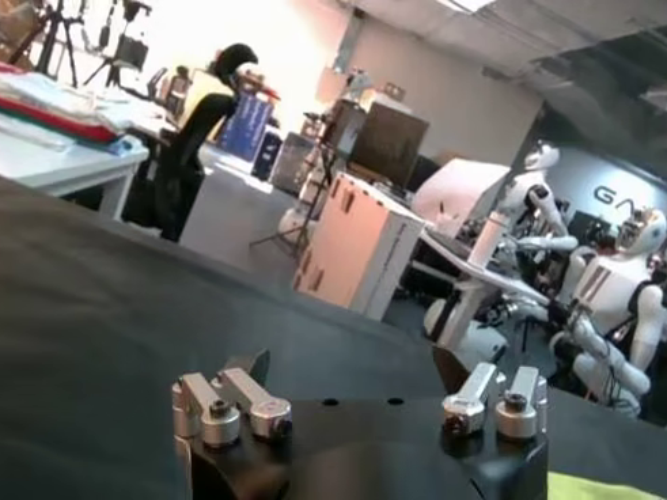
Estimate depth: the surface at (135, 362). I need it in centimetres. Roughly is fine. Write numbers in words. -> thirty-three centimetres
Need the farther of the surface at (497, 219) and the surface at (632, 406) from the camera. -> the surface at (632, 406)
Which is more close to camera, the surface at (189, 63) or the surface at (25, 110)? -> the surface at (25, 110)
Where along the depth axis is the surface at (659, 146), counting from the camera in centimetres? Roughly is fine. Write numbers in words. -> six hundred thirty-six centimetres
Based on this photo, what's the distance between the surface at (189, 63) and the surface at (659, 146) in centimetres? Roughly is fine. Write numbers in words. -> seven hundred eight centimetres
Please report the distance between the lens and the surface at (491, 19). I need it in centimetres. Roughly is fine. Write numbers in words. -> five hundred eighty-nine centimetres
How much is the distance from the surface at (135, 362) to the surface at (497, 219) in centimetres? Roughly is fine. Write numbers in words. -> one hundred thirty-three centimetres
